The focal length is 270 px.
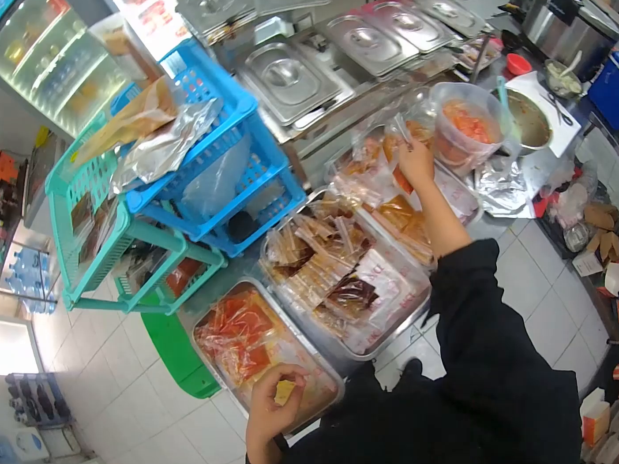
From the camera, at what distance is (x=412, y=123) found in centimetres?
59.7

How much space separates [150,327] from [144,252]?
497 mm

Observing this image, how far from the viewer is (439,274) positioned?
0.340 meters

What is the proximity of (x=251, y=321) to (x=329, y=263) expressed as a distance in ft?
0.667

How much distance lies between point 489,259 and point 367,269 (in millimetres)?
250

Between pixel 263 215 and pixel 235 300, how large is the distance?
0.645 ft

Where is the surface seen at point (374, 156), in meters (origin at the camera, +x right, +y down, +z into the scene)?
(0.139, -0.167, 0.567)

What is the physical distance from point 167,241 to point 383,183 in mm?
445

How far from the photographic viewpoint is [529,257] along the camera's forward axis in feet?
3.888

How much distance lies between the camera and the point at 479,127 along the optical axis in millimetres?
436

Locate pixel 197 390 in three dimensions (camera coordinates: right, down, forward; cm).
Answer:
(-37.3, 49.4, 70.3)

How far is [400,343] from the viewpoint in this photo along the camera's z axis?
3.933ft

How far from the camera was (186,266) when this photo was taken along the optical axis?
571 millimetres

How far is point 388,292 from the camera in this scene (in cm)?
50.0

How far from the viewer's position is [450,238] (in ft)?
1.155

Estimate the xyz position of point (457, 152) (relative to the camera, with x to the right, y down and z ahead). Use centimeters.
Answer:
(27.5, -15.3, 44.0)

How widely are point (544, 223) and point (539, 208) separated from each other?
12.2cm

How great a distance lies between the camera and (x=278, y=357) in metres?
0.512
